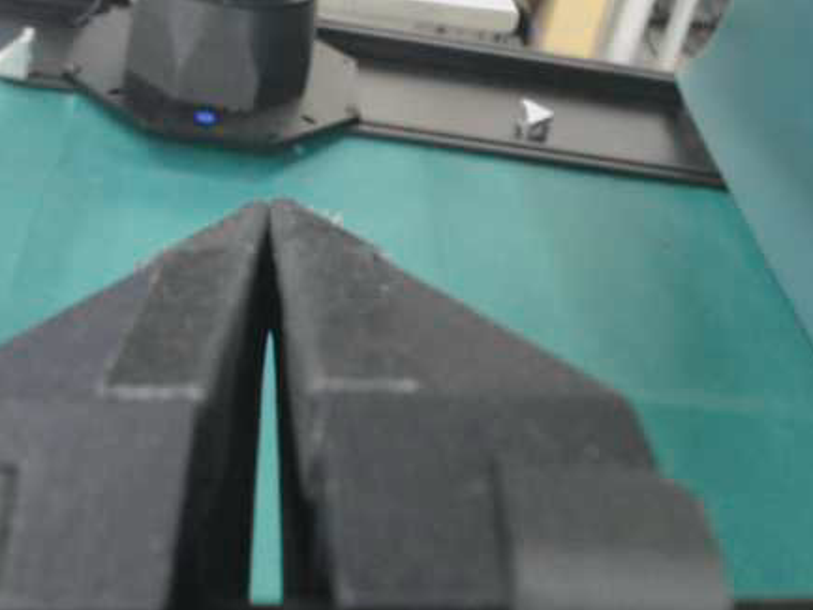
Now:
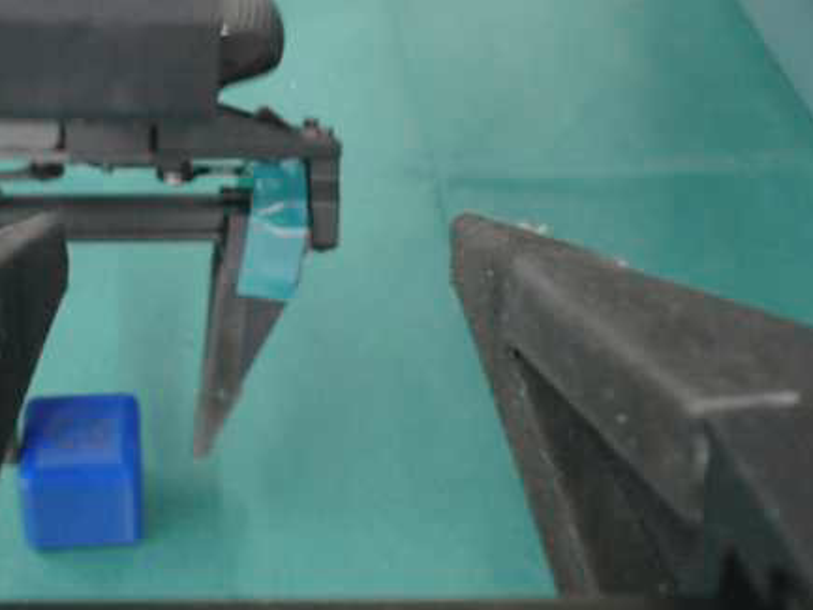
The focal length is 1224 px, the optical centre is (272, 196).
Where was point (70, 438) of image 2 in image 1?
hidden
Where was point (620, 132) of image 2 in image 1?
[641, 360]
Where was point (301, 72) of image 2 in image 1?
hidden
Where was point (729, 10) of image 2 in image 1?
[751, 260]
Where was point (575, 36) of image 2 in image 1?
[604, 265]
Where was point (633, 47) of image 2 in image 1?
[659, 283]
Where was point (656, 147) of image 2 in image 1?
[674, 379]
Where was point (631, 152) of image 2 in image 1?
[651, 381]
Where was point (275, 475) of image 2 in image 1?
out of view
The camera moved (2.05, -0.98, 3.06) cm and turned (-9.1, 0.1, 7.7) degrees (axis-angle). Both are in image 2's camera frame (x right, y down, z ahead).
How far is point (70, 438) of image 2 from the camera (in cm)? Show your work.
Match in image 1: hidden, so can't triangulate
Depth by eye ≈ 36.9 cm
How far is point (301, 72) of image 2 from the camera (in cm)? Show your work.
Match in image 1: hidden, so can't triangulate
Depth by eye ≈ 61.0 cm
